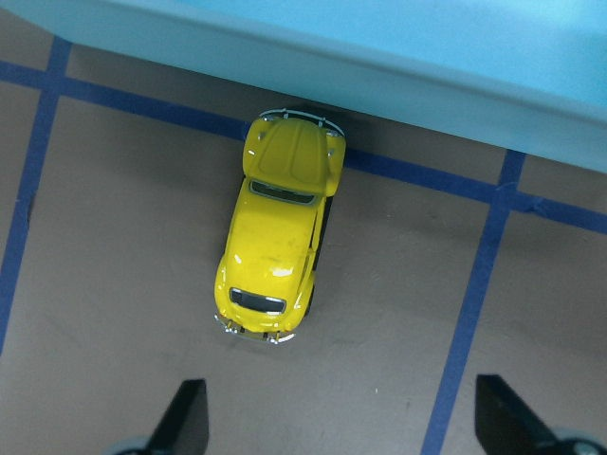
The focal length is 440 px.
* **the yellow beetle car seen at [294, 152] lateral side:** left
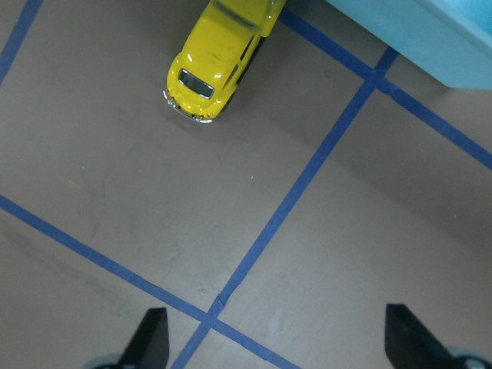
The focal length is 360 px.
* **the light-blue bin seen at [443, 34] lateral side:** right
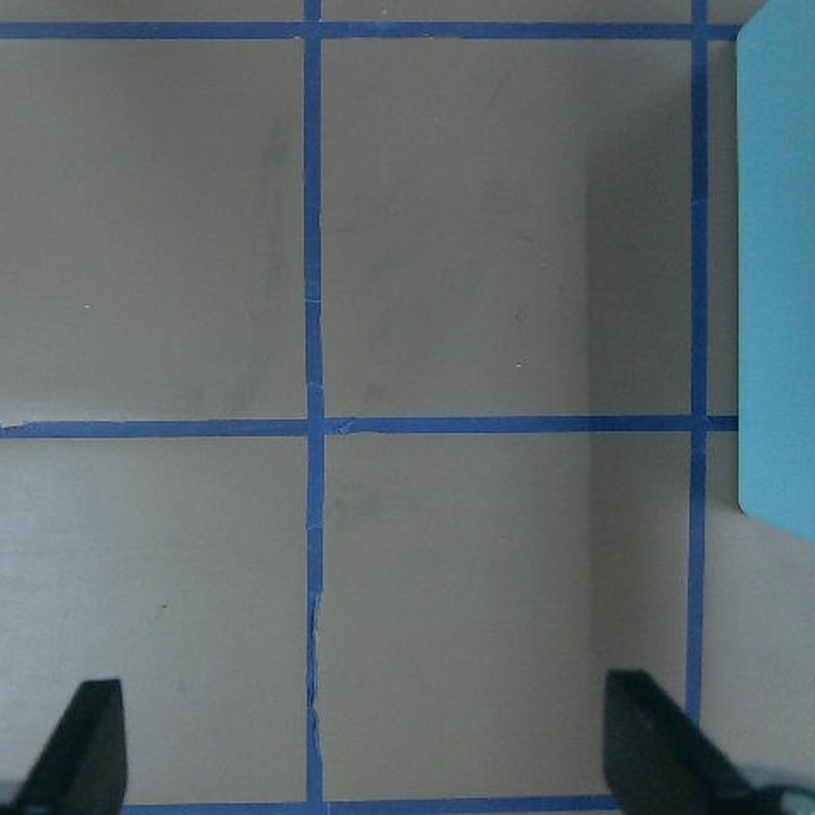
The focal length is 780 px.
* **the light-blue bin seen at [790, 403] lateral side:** right
